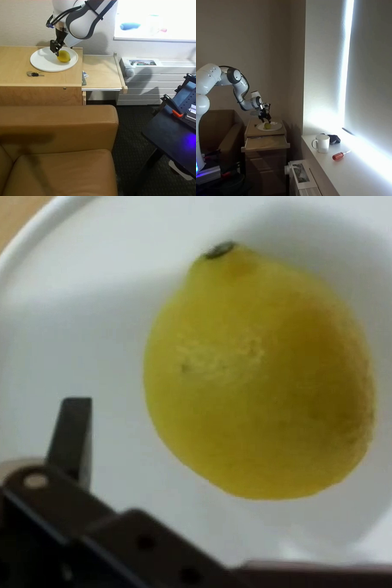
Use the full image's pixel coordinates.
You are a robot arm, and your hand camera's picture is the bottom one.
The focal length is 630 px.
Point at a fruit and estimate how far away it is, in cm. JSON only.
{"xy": [261, 382], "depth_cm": 17.3}
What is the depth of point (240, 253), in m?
0.193
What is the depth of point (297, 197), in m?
0.186
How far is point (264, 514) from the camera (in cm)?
27.6
